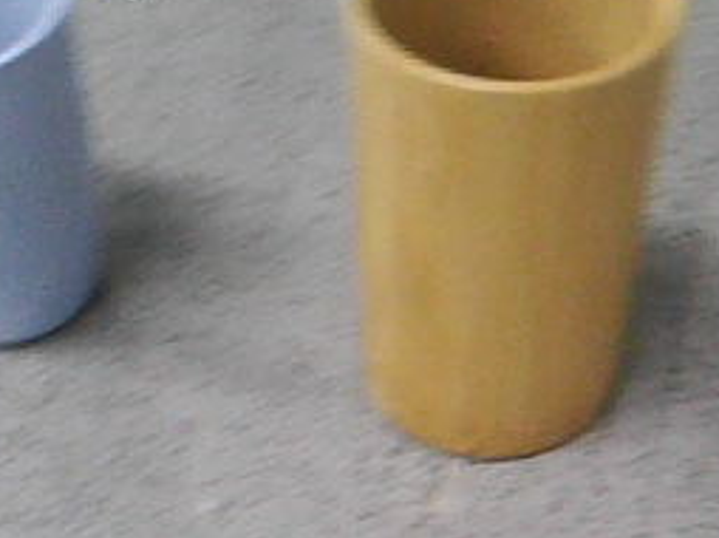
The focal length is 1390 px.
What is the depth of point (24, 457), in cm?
41.2
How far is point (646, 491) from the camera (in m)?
0.403
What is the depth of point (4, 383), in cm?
43.1
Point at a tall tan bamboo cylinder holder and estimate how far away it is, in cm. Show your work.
Location: (513, 26)
Edge pixels: (358, 179), (646, 179)
Size in the image = 646 - 358 = 288 px
Real size ≈ 7.3 cm
Depth = focal length × real size / size in the image = 1390 × 7.3 / 288 = 35.2 cm
